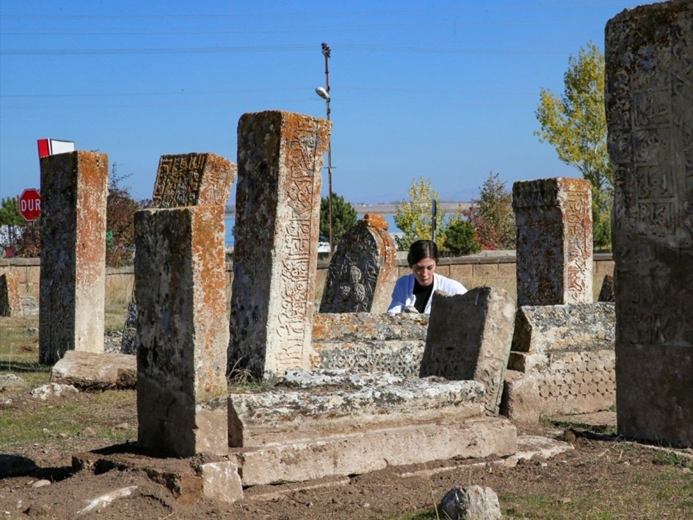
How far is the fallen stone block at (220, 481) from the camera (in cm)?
529.3
